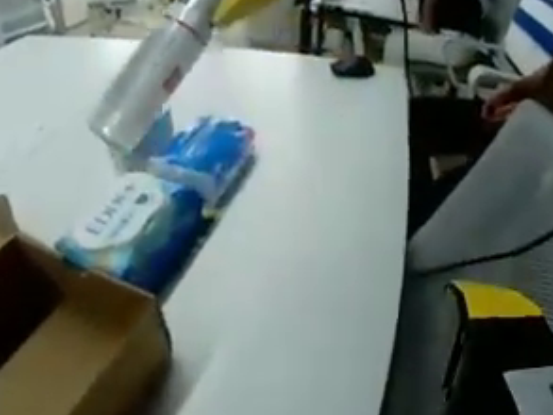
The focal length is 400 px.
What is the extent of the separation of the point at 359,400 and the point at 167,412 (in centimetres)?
15.5

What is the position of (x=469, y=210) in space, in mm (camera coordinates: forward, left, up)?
(363, -189, -12)

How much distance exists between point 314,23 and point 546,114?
36.31 inches

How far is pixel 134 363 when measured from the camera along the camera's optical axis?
26.1 centimetres

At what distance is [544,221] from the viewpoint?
26.1 cm

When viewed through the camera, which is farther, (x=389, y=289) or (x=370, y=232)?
(x=370, y=232)

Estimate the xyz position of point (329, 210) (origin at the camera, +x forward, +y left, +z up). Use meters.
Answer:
(0.489, -0.065, -0.005)

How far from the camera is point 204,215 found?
0.454 m

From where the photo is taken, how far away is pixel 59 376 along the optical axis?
292 mm

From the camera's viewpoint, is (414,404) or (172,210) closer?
(414,404)

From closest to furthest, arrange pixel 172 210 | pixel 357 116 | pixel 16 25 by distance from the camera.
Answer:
pixel 172 210, pixel 357 116, pixel 16 25

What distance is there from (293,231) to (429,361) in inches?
8.44

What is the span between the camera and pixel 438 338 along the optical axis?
0.340m

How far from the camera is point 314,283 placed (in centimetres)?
40.5

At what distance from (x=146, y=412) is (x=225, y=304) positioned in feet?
0.433

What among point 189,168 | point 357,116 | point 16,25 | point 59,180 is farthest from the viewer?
point 16,25

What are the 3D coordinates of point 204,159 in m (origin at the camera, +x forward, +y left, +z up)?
(0.466, 0.085, 0.057)

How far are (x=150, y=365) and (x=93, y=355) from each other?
0.232 feet

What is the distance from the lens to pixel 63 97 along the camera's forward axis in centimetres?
69.9

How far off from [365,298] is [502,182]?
172mm

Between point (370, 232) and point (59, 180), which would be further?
point (59, 180)

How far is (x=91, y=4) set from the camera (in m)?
3.795

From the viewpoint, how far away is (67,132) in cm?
59.6
